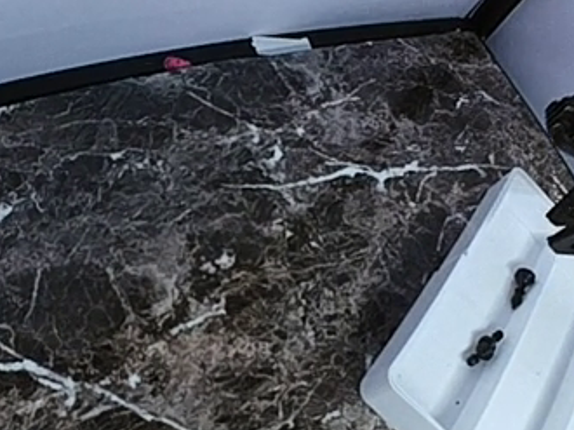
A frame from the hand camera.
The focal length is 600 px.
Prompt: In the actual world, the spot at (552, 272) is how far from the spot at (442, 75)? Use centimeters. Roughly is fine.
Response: 24 cm.

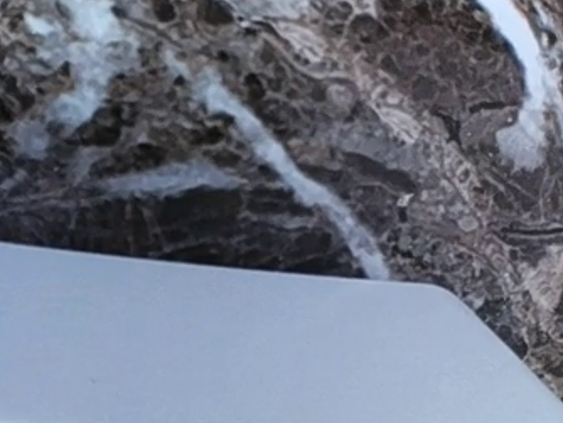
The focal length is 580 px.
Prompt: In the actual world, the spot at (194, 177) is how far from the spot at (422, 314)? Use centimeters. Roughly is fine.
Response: 4 cm.

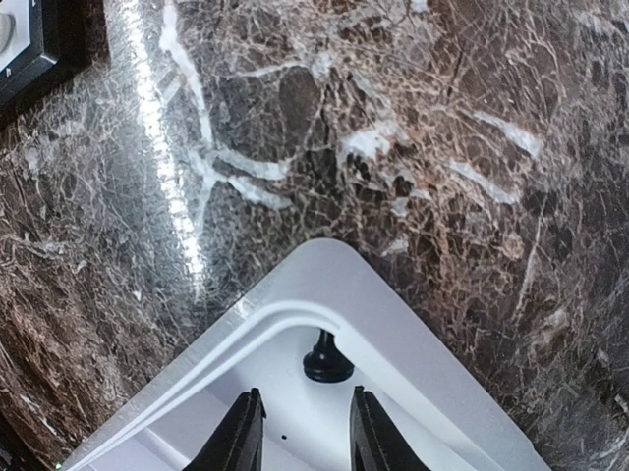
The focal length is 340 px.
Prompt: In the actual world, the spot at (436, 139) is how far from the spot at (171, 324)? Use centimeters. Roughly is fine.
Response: 11 cm.

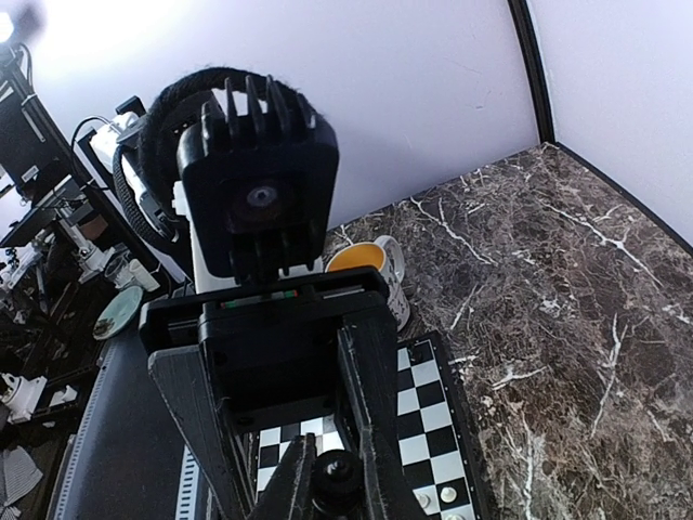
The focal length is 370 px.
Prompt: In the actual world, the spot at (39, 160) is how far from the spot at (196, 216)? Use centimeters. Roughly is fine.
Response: 99 cm.

